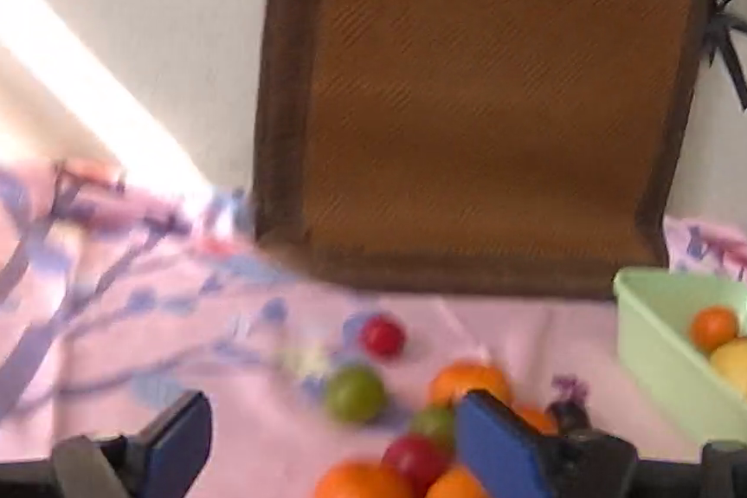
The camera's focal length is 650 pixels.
**Moving sideways at a steady speed, the pink floral cloth at (0,403) would exit the picture quickest by heading which way, right or left?**
left

**Rotate the picture 90 degrees clockwise: which edge, top or bottom, is the green tub at (675,386) now closer to?**
bottom

